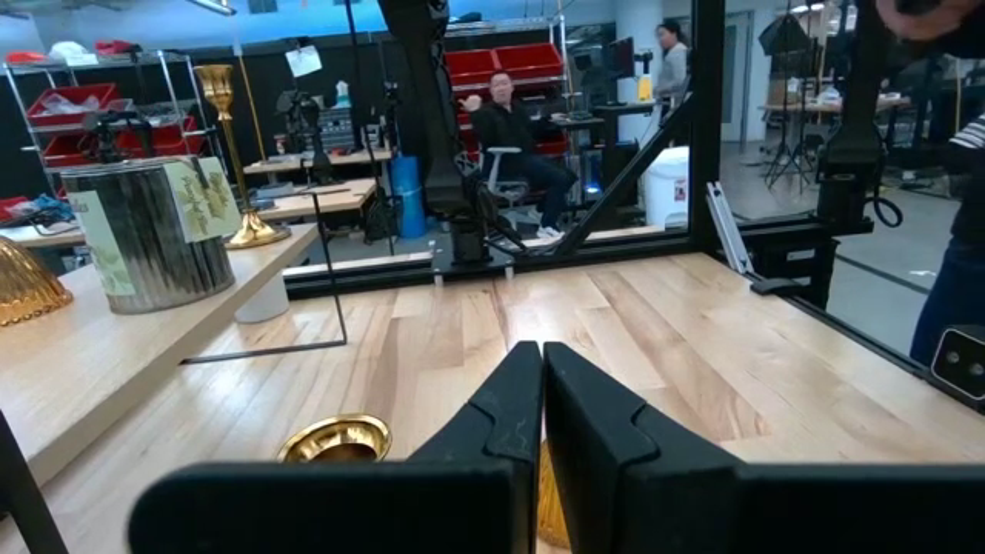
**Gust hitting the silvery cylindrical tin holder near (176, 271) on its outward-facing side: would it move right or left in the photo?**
right

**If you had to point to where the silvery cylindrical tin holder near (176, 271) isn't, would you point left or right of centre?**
right

